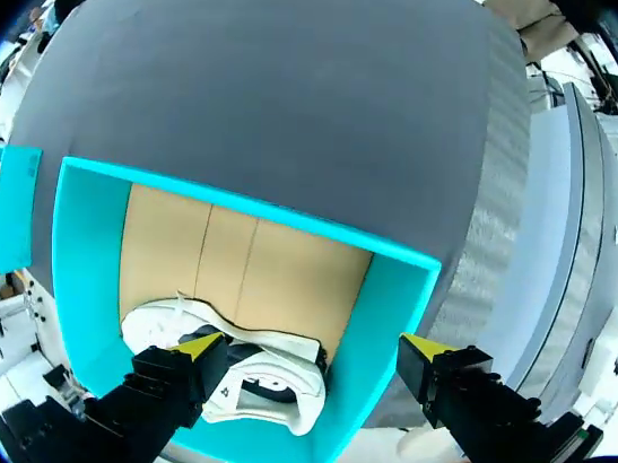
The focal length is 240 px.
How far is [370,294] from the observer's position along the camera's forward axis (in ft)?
0.823

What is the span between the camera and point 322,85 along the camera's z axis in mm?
273

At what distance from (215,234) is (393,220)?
0.223 metres

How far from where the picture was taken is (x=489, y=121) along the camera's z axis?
27.6 centimetres

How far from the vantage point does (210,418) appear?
184mm

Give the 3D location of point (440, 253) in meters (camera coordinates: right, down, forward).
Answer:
(0.179, 0.028, 0.291)

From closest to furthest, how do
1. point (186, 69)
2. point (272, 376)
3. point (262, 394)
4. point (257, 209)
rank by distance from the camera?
point (257, 209)
point (272, 376)
point (262, 394)
point (186, 69)

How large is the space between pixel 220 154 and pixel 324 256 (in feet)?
0.604

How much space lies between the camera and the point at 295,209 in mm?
285

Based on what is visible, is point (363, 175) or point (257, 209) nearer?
point (257, 209)

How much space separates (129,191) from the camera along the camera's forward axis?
0.275m

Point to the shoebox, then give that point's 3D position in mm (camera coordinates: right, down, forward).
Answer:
(388, 334), at (66, 85, 177)

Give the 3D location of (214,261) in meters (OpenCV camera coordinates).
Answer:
(-0.120, 0.036, 0.283)

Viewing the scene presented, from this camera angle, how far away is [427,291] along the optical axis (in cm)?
15.1

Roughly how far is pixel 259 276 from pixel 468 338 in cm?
35.3

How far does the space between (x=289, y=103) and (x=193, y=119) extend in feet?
0.434

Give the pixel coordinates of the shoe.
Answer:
[268, 379]

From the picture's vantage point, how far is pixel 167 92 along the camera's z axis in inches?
10.58

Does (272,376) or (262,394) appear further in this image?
(262,394)
